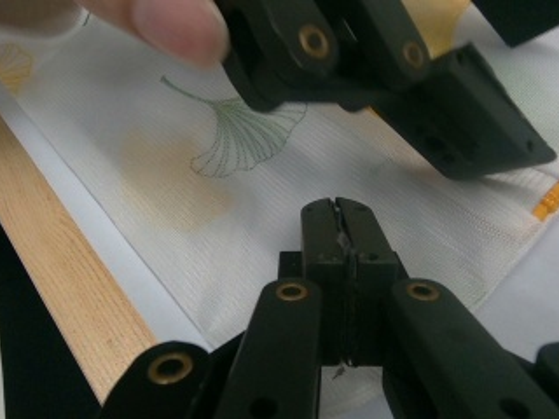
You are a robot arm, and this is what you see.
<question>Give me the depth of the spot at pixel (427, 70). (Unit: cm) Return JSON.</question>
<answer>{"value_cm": 8}</answer>
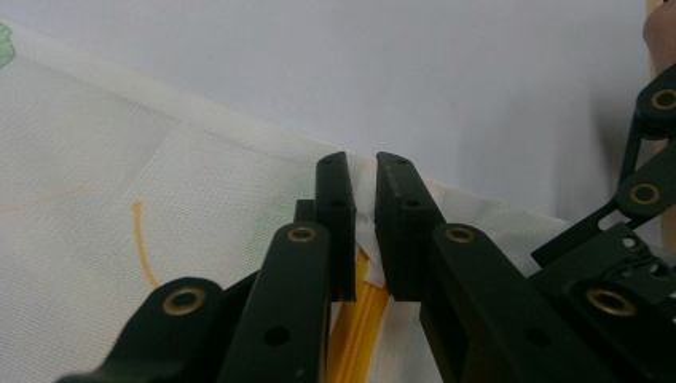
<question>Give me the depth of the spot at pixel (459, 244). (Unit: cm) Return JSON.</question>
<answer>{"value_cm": 7}</answer>
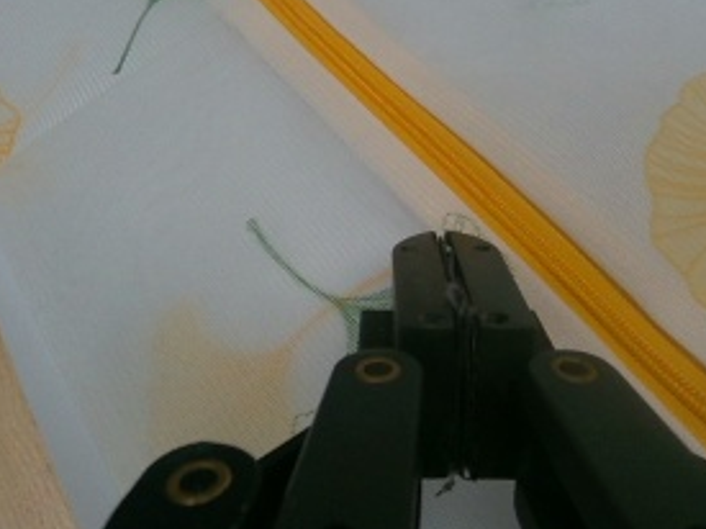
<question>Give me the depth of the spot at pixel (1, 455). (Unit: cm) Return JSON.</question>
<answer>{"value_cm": 14}</answer>
